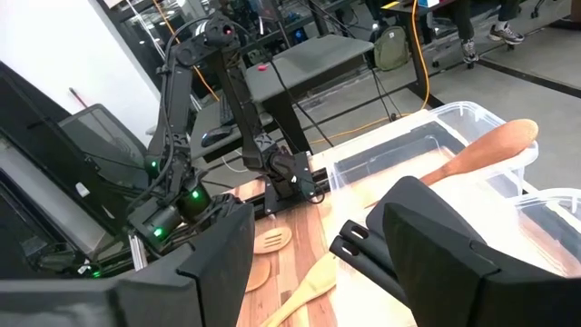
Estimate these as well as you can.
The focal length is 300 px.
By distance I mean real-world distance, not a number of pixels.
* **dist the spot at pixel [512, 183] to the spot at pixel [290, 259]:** 382 mm
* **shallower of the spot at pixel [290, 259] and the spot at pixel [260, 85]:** The spot at pixel [290, 259]
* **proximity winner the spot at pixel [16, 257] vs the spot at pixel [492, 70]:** The spot at pixel [16, 257]
